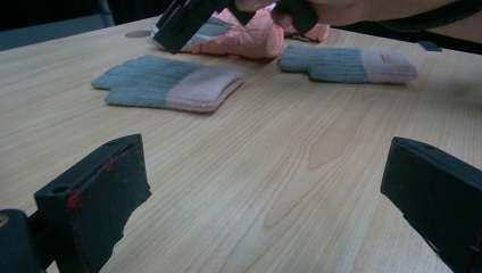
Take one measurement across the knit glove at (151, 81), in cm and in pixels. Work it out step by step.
Real span ≈ 15.7 cm
Edge pixels: (99, 77), (235, 88)
Span in pixels = √((235 - 99)² + (88 - 77)²) = 136 px
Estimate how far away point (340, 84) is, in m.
0.29
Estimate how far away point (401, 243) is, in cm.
13.4
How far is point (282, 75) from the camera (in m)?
0.30
